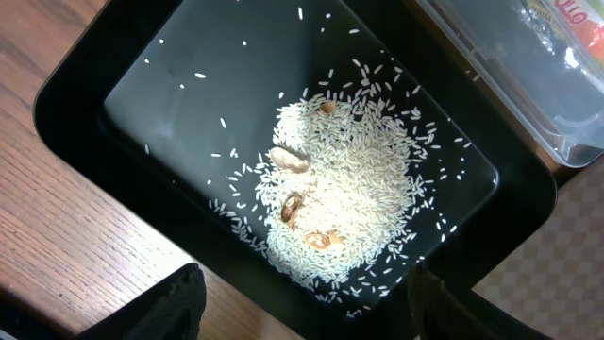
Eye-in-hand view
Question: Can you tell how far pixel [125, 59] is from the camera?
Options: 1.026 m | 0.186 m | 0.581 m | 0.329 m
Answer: 0.186 m

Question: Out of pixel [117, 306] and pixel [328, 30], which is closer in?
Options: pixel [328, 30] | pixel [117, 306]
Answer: pixel [328, 30]

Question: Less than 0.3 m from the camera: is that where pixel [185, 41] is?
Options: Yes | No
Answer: Yes

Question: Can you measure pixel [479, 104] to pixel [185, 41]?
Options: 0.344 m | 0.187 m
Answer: 0.187 m

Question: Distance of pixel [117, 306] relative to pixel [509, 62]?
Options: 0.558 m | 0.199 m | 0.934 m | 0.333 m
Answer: 0.333 m

